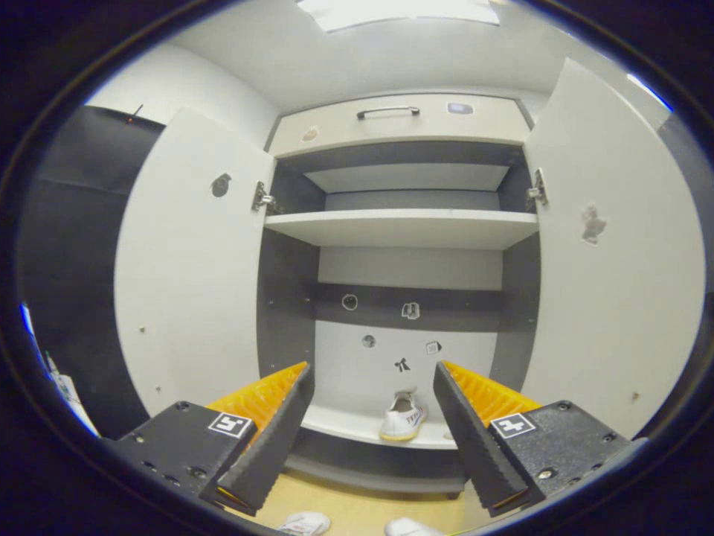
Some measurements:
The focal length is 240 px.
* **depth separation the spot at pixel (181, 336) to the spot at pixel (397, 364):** 33.0 cm
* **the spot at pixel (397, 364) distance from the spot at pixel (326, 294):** 29.6 cm
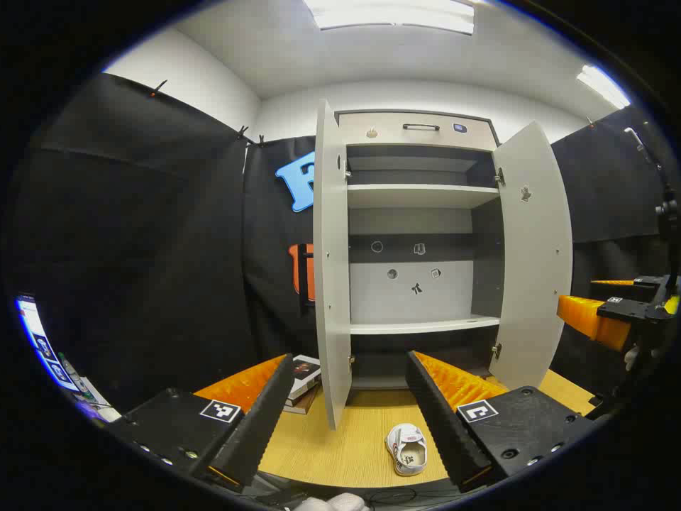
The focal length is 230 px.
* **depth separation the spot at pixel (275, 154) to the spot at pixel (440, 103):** 16.8 cm
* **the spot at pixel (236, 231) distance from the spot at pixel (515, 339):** 113.8 cm
